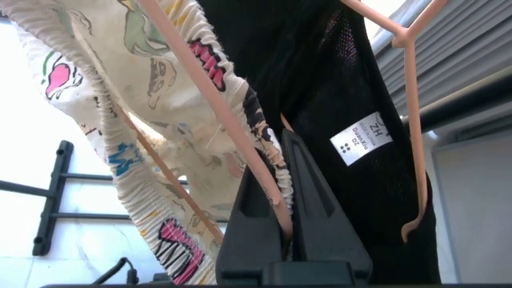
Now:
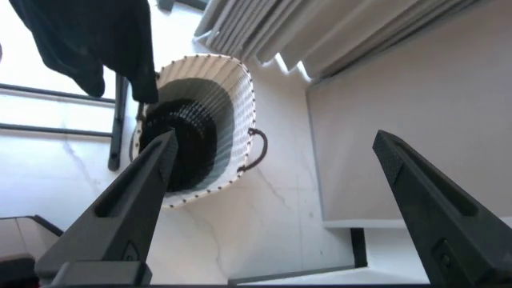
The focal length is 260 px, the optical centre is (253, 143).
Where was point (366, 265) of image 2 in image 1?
out of view
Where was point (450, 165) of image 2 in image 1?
out of view
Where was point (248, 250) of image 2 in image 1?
out of view
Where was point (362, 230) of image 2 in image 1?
out of view
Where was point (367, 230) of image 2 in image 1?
out of view
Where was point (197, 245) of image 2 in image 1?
out of view
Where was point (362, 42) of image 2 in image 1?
out of view
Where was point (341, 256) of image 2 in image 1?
out of view
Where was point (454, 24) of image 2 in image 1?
out of view
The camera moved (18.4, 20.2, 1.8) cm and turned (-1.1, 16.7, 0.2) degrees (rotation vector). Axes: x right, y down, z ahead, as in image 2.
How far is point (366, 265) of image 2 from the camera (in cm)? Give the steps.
In image 1: out of view, so can't triangulate
Estimated depth ≈ 132.4 cm
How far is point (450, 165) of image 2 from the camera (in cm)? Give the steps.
In image 1: out of view, so can't triangulate
Estimated depth ≈ 91.6 cm
